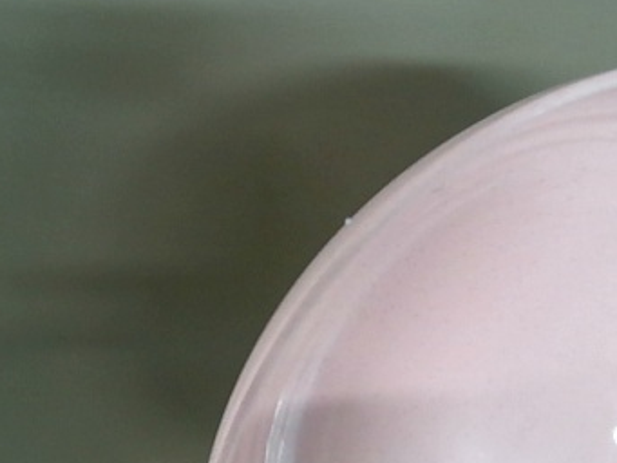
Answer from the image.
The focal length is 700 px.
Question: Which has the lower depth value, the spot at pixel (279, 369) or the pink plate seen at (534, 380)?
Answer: spot at pixel (279, 369)

